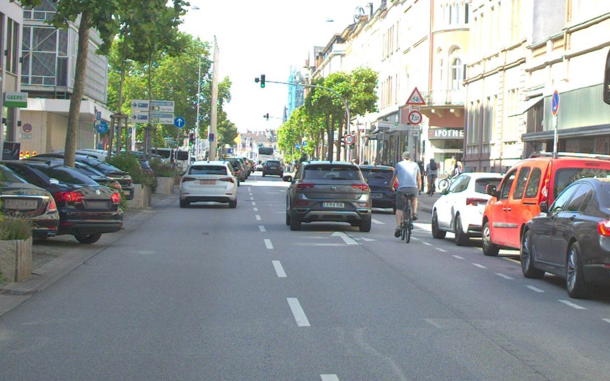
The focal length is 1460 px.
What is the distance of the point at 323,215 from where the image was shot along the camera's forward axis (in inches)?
1235

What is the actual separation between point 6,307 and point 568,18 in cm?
4768

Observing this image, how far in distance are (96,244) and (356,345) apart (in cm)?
1441

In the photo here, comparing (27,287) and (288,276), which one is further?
(288,276)

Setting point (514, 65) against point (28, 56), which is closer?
point (514, 65)

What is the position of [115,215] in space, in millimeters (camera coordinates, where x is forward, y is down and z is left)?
(25684, 425, 3318)

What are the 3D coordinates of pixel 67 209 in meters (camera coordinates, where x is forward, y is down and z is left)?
(23.05, 0.31, 3.73)

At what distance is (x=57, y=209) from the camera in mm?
22845

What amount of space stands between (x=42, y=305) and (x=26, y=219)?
394 cm

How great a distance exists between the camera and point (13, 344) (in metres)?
12.4

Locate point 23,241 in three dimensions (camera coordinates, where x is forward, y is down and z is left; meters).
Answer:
(18.43, 0.64, 3.53)

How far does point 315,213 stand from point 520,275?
1063cm

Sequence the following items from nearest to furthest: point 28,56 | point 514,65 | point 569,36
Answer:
point 569,36
point 514,65
point 28,56

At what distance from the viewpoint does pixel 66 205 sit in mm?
23044

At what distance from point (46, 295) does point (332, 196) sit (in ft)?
48.8

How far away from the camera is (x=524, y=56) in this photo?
65.1 meters

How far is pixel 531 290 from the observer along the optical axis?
18.8 meters

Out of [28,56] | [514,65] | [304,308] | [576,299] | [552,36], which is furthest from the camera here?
[28,56]

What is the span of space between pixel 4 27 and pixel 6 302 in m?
54.6

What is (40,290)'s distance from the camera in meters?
17.5

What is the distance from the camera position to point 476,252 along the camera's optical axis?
26.3 meters

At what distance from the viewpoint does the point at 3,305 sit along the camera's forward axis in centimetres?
1581

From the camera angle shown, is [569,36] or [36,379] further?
[569,36]
